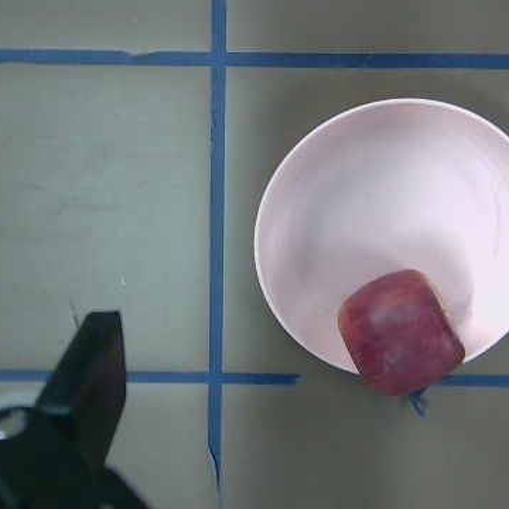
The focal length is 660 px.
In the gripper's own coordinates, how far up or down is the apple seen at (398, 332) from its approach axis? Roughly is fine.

down: 5 inches

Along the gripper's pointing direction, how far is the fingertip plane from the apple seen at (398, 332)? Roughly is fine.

9 inches

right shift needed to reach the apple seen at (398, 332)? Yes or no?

yes

